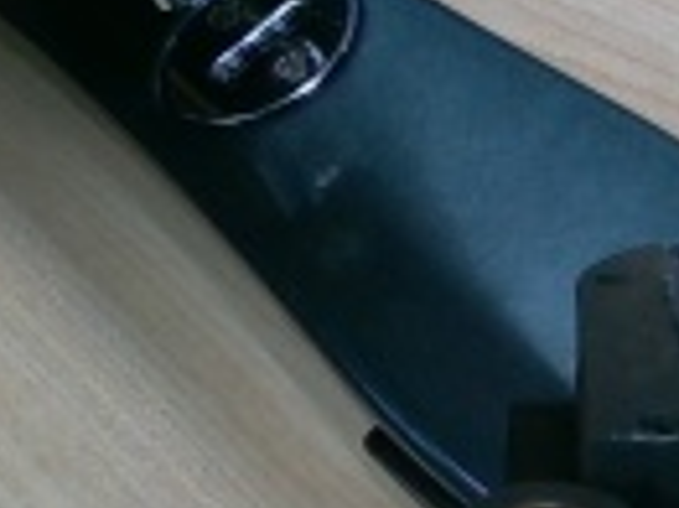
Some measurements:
Please tell me the depth of point [562, 349] as seen from the camera. [centimeters]
11.7

Report the depth value at point [334, 412]. [centimeters]
13.7

Estimate depth: point [38, 489]. [centimeters]
14.4

how far point [505, 401] from point [7, 432]
[centimeters]
6.6

Is point [505, 401] nearer to the point the photo was taken from than point [7, 432]? True or false?
true

From the camera, how far is point [323, 168]? [centimeters]
13.9

